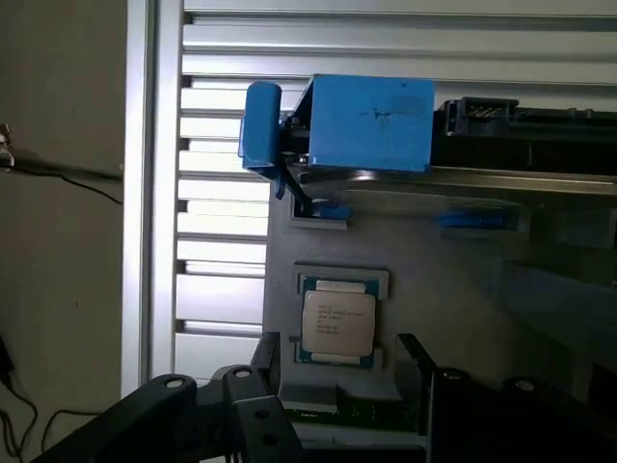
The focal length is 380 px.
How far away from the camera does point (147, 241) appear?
0.251 m

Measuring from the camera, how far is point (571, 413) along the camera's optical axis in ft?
0.281

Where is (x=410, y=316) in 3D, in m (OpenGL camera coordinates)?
(0.063, -0.050, -0.234)

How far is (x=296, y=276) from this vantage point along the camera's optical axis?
0.742ft

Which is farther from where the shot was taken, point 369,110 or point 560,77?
point 560,77

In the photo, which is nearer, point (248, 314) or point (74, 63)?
point (248, 314)

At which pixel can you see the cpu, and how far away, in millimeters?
(337, 322), 223 millimeters

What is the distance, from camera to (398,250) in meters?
0.233

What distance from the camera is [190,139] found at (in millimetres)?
246

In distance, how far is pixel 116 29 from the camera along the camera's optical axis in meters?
1.095

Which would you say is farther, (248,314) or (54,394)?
(54,394)

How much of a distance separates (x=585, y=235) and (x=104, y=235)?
119.5 cm

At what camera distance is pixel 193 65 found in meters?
0.242

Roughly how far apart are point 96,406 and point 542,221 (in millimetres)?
1337

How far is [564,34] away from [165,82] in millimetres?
249

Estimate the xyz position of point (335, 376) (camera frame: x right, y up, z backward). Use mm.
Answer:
(17, -88, -237)

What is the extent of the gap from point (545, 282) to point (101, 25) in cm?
133.1

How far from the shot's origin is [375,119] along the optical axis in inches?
3.14
